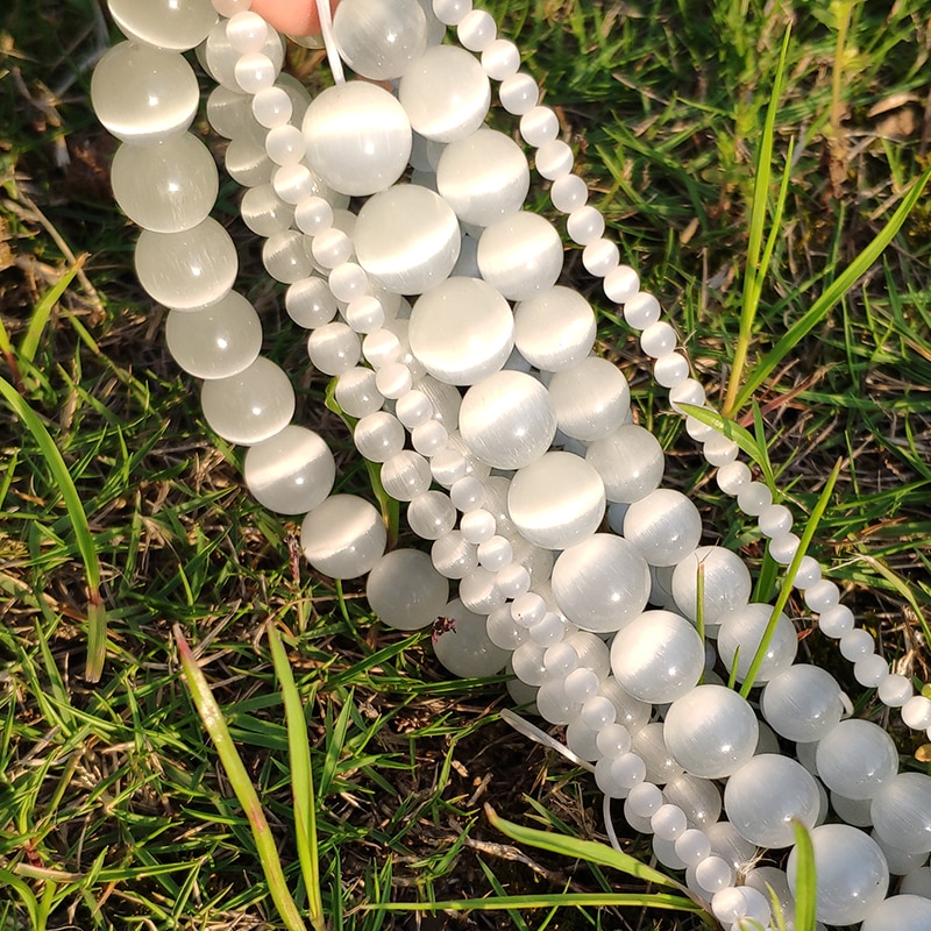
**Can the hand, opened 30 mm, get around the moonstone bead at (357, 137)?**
yes

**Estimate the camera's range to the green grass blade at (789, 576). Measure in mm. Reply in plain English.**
193 mm from the camera.

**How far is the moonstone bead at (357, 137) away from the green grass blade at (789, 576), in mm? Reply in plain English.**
Roughly 69 mm in a straight line.

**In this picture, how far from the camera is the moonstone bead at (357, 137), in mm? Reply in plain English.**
Somewhere near 186 mm.

